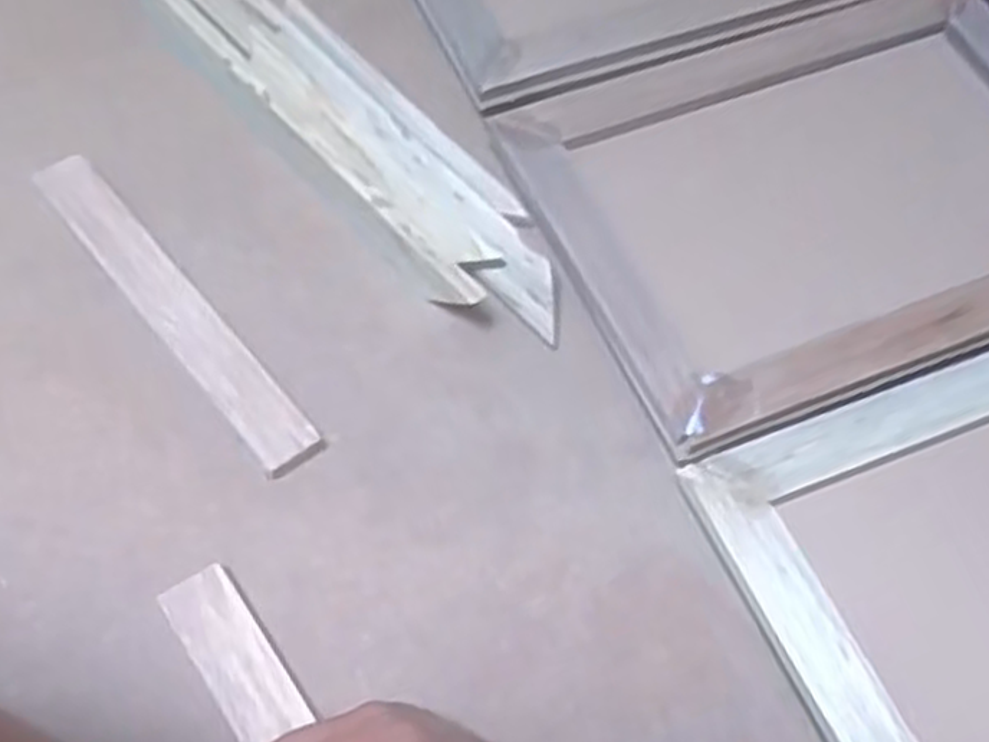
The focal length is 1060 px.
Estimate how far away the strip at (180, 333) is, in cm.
49.1
